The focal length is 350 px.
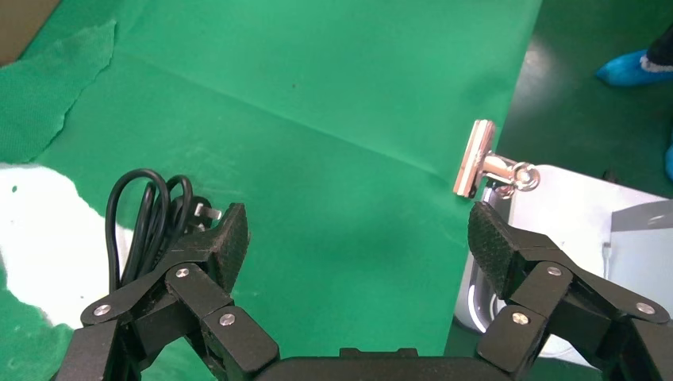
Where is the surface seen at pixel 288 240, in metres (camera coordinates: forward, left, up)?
(0.277, 0.039, -0.036)

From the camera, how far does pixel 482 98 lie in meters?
0.322

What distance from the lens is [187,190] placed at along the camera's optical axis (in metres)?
0.252

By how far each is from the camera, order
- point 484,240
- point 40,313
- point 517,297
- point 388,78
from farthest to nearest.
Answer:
point 388,78 → point 40,313 → point 484,240 → point 517,297

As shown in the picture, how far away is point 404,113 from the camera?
31.0cm

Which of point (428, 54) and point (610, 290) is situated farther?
point (428, 54)

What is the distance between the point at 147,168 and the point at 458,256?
25.6 centimetres

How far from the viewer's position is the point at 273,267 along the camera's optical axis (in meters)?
0.271

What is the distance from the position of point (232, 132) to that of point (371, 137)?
0.118 meters

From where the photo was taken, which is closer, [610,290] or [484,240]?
[610,290]

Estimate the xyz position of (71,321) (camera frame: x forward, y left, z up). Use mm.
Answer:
(244, 190, -90)

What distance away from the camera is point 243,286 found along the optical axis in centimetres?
26.5

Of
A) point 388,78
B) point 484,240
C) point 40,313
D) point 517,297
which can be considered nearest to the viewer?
point 517,297

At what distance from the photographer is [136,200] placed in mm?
267

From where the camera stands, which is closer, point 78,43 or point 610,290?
point 610,290

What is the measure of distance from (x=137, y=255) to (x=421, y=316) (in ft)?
0.724

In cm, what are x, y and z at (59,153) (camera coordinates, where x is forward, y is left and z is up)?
(26.5, 21.5, 3.2)

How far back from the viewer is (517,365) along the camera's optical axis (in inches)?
2.79

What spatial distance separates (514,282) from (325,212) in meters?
0.182

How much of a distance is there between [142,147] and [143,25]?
0.110 m

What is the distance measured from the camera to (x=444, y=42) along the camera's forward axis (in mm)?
329

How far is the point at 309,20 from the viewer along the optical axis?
1.037 ft

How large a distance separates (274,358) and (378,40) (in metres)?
0.309
